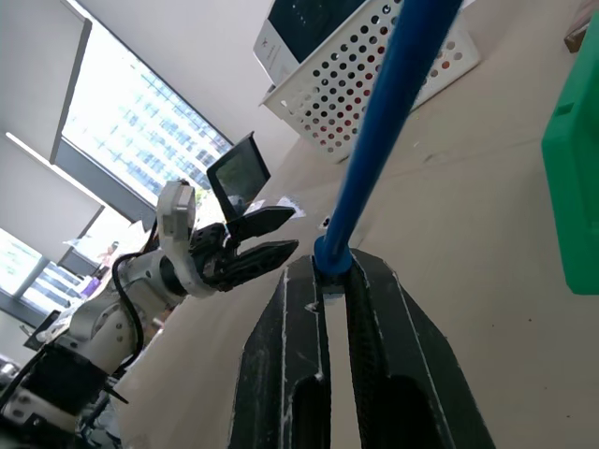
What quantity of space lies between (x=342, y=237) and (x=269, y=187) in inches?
26.40

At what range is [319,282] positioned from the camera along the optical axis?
85 millimetres

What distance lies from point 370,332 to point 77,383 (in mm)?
351

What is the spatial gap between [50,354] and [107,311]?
0.06 metres

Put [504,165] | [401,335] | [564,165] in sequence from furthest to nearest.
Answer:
[504,165] → [564,165] → [401,335]

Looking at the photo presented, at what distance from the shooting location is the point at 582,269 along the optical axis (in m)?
0.14

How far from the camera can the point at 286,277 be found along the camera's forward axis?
8.2cm

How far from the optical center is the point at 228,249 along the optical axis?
1.209 ft

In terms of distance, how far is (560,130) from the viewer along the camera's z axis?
0.14 meters

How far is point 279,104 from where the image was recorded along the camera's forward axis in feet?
1.69

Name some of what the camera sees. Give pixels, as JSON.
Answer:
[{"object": "blue cable", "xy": [398, 84]}]

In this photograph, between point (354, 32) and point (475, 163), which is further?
point (354, 32)

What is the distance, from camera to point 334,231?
7.6cm

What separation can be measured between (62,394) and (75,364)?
2.5 cm

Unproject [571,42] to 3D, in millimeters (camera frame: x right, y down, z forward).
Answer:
(225, -149, 295)

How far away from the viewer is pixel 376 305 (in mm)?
70

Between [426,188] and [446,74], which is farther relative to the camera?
[446,74]

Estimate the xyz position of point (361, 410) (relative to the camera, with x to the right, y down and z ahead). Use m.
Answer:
(0.012, 0.033, 0.066)
